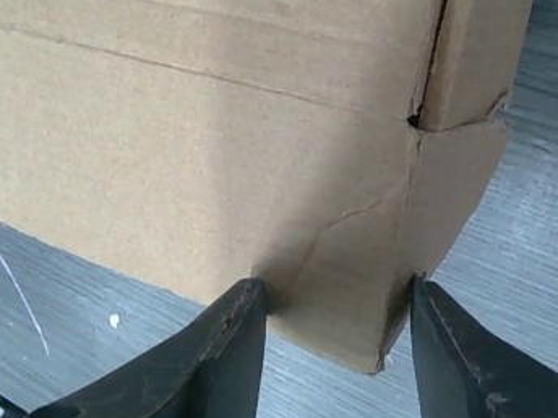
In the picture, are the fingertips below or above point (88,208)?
Below.
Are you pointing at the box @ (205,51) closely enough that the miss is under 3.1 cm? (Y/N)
N
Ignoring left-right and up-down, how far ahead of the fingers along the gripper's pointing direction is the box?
3.0 cm.
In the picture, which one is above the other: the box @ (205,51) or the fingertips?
The box @ (205,51).
